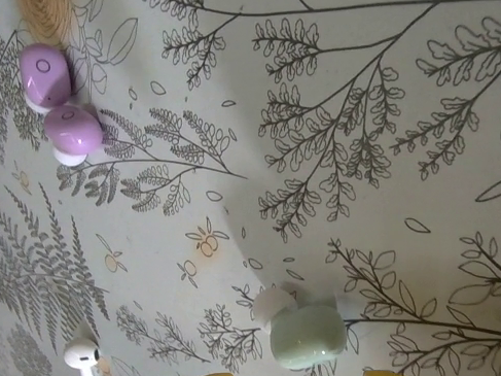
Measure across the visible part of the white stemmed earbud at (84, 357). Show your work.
True size ≈ 1.6 cm
Edges: (73, 368), (97, 347)
Apparent size = √((97 − 73)² + (368 − 347)²) = 32 px
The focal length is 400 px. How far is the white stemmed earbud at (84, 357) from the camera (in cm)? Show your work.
Distance from the camera = focal length × true size / apparent size = 400 × 1.6 / 32 = 20.0 cm
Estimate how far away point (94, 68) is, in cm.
13.7
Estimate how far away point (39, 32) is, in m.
0.151
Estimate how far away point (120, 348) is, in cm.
18.6
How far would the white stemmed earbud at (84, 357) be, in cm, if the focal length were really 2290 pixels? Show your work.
Distance from the camera = focal length × true size / apparent size = 2290 × 1.6 / 32 = 114.5 cm
